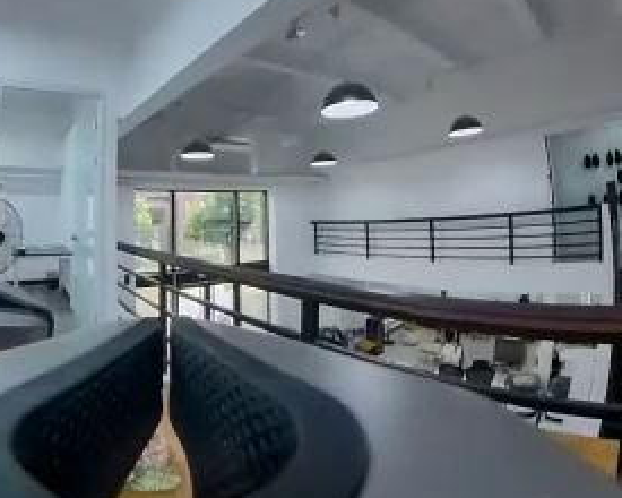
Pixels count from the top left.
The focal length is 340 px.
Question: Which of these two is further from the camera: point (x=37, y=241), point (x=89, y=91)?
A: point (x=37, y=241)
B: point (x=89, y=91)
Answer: A: point (x=37, y=241)

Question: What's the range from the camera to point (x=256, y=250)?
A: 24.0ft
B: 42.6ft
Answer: A: 24.0ft

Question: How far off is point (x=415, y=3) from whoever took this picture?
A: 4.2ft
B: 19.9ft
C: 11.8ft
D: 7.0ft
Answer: C: 11.8ft

